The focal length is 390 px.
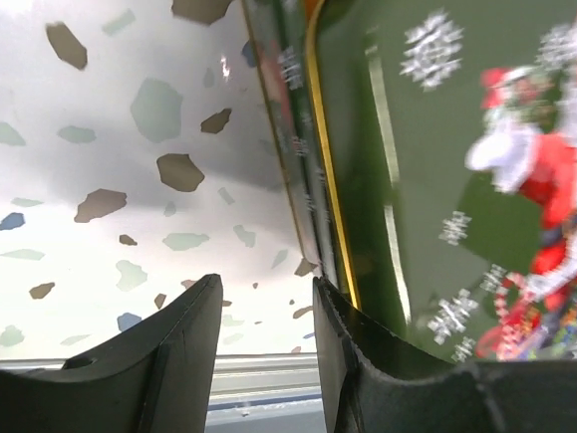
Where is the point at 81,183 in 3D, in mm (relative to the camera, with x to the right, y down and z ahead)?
(-78, -12, 145)

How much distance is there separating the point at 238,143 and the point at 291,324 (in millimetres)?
148

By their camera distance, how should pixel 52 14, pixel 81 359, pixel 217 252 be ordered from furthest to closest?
pixel 217 252, pixel 52 14, pixel 81 359

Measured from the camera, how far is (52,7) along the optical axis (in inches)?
4.24

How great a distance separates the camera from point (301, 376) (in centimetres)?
31.6

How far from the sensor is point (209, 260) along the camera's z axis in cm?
19.4

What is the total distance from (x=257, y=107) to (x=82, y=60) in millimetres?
60

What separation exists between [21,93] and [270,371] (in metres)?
0.244

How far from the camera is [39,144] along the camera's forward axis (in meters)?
0.130

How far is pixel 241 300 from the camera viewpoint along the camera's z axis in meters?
0.225

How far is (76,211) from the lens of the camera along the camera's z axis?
151 millimetres

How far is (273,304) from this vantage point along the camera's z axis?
23.9 centimetres

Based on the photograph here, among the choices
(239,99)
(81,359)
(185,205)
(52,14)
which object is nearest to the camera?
(81,359)

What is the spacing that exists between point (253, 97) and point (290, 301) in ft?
0.454

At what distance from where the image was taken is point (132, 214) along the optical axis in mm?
161

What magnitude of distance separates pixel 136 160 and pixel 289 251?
3.77 inches

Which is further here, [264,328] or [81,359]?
[264,328]

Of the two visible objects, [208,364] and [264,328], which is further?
[264,328]

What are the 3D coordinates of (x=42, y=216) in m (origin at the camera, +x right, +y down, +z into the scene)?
(-0.095, 0.000, 0.148)

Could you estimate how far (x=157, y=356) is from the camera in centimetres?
7.5

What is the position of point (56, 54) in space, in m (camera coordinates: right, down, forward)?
(-0.070, -0.049, 0.115)

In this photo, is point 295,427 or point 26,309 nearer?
point 26,309

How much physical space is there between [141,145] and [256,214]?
63mm
